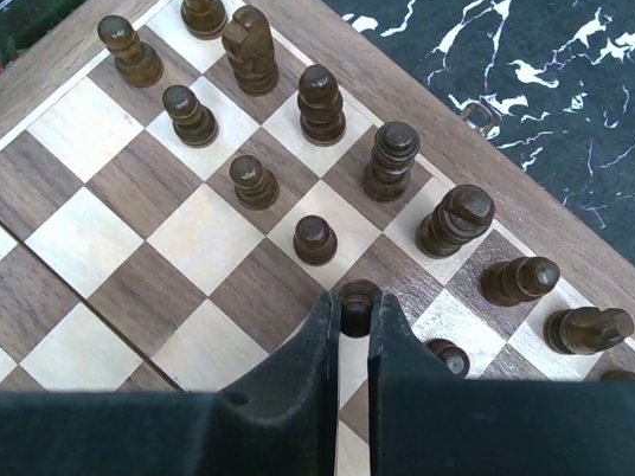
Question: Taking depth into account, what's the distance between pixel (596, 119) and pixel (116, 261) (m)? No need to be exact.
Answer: They're about 0.21 m apart.

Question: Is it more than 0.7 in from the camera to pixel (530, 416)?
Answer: yes

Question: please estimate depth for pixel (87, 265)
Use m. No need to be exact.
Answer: 0.19 m or so.

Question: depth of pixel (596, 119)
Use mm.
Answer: Depth: 220 mm.

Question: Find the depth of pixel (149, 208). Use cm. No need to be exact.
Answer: Estimated at 20 cm.

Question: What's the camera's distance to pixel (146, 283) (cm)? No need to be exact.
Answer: Depth: 19 cm.

